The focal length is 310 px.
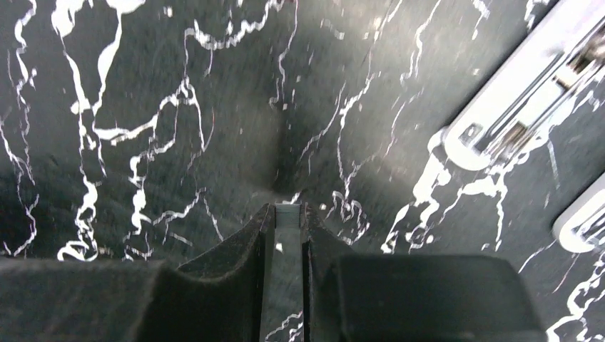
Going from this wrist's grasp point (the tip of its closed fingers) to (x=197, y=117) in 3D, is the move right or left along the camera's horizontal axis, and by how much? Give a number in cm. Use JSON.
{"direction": "left", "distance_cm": 5.3}

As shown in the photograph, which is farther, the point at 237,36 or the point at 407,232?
the point at 407,232

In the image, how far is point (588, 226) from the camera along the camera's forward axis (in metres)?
0.18

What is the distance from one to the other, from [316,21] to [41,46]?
0.15 meters

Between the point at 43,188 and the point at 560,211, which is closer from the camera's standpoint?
the point at 560,211

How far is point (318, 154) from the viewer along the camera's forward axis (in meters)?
0.18

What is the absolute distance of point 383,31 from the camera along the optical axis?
153mm

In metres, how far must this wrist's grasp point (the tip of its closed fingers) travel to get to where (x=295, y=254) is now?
0.07

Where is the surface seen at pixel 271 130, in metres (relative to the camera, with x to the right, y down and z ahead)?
(-0.018, -0.025, 0.178)

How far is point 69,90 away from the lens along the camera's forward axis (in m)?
0.18

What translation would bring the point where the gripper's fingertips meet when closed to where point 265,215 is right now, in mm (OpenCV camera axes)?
(-8, -1, -23)

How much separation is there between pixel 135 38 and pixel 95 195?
10.8cm

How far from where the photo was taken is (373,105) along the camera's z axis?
0.17 m

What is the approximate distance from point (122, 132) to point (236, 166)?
0.235 feet

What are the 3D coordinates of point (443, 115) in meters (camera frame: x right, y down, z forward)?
(0.076, -0.032, 0.167)

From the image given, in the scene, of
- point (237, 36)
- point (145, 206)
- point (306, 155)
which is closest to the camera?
point (237, 36)

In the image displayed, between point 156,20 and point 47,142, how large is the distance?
0.11 m

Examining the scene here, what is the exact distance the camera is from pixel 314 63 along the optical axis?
6.36 inches

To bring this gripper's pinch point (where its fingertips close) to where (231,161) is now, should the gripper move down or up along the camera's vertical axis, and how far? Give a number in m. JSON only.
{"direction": "up", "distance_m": 0.025}

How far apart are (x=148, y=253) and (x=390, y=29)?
0.696ft

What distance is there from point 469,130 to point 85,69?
0.694 ft

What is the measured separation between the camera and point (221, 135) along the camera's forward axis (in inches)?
7.13

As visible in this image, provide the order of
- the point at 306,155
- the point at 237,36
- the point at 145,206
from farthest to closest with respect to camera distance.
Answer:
the point at 145,206 → the point at 306,155 → the point at 237,36

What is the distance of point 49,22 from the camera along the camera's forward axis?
16.3 cm

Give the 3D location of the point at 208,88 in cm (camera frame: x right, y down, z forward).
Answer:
(-5.2, -4.7, 17.1)

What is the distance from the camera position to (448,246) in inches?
7.83
